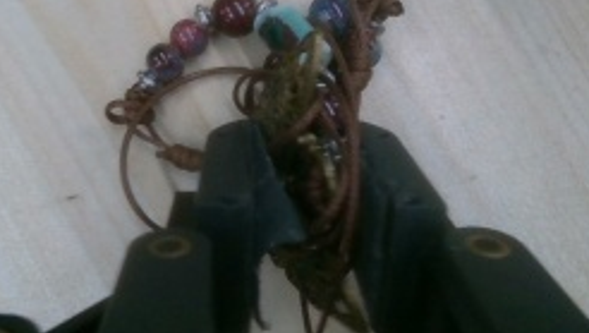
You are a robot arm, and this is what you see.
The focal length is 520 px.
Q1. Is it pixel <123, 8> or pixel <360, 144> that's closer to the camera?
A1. pixel <360, 144>

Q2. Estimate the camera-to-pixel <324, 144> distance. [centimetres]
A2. 8.3 cm

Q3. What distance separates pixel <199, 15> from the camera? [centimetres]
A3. 11.0 cm

